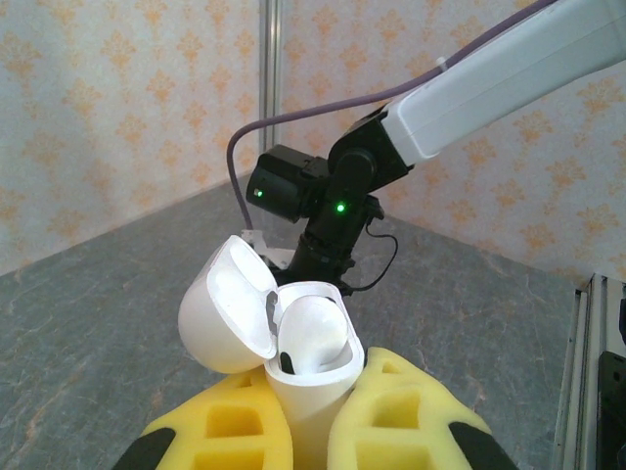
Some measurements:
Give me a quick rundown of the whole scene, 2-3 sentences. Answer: A yellow two-finger gripper is holding a small white container with its lid flipped open, above a grey marbled surface. Behind it is a white and black robot arm with green lights and a purplish cable running along it. The walls behind have pale wallpaper with an orange floral pattern.
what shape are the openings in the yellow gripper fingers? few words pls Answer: roughly rectangular, rounded corners
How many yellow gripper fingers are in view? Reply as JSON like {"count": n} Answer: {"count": 2}
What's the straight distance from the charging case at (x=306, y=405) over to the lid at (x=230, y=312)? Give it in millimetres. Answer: 24
